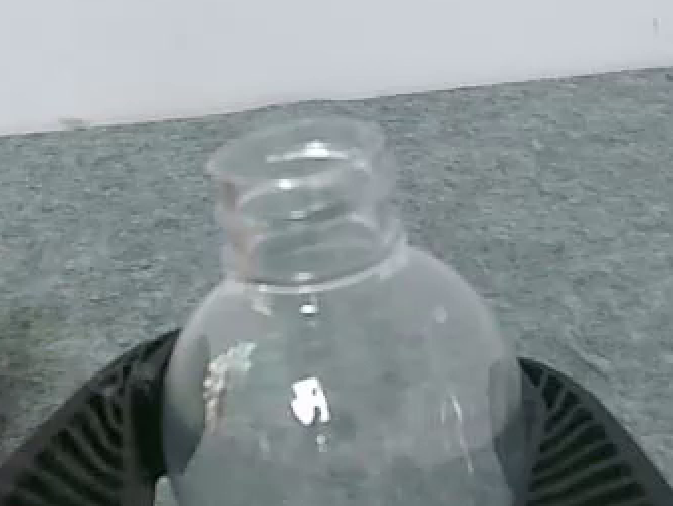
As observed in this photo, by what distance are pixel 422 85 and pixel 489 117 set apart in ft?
0.16

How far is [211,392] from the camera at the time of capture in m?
0.11

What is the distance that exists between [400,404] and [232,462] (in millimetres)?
21

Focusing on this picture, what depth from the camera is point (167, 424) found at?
0.12 meters

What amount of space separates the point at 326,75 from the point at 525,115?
110mm

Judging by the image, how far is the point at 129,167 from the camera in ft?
1.47

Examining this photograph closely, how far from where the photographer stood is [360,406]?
0.11 metres

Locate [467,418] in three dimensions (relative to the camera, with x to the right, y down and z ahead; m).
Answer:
(0.016, 0.020, 0.111)

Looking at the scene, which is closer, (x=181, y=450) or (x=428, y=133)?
(x=181, y=450)

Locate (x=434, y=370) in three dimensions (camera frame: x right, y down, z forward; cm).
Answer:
(1.2, 1.4, 11.1)

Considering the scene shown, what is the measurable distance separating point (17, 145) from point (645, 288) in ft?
1.03

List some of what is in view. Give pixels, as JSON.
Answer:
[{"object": "clear bottle", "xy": [334, 400]}]

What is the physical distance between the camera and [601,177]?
0.43m

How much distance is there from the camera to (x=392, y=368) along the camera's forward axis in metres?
0.11

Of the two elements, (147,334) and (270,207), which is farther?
(147,334)

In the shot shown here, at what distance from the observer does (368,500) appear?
11.0 centimetres

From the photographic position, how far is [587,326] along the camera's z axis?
1.143 feet

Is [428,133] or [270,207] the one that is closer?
[270,207]
